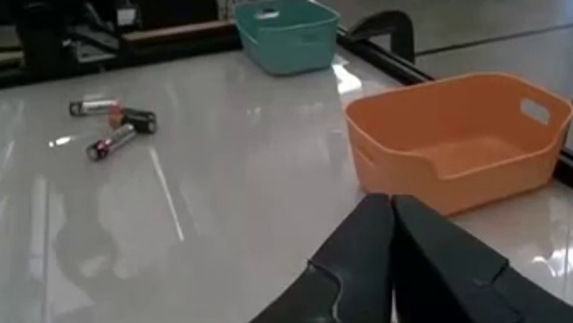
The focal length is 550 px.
gripper advance needed to reach the small battery near (115, 142):
367 millimeters
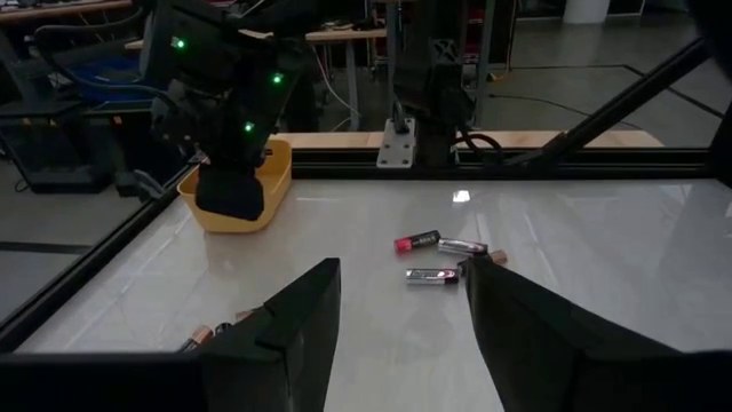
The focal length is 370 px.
gripper advance needed to reach the small battery near (420, 276):
210 millimeters
